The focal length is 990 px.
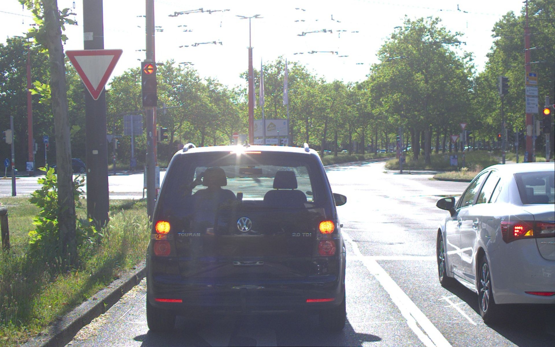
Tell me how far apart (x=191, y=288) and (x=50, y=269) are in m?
3.49

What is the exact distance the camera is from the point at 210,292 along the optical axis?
8052mm

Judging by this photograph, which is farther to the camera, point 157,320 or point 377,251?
point 377,251

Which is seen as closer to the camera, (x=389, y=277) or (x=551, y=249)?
(x=551, y=249)

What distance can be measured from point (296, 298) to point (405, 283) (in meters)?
4.32

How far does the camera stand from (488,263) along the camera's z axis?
9.37m

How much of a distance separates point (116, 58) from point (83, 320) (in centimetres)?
661

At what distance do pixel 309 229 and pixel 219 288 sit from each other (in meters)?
0.86

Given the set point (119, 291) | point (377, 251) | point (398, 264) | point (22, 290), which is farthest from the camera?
point (377, 251)

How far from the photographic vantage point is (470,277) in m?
10.4

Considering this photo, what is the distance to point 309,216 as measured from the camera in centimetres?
807

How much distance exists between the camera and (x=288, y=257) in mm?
7979

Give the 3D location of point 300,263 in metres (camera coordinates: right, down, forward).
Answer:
(0.20, 0.74, 7.94)

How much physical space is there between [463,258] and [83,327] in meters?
4.23

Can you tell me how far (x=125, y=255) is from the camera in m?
13.1

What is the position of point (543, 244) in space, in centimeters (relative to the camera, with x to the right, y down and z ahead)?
(223, 62, 824)

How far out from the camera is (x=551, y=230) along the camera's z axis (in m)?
8.21

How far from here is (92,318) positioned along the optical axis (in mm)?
8810

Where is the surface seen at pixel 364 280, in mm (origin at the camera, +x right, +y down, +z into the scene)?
(1110, 1371, 12435)

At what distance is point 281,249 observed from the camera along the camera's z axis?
8.10m

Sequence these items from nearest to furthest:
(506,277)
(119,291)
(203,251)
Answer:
(203,251) < (506,277) < (119,291)

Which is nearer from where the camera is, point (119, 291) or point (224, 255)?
point (224, 255)

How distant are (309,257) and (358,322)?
4.97 ft
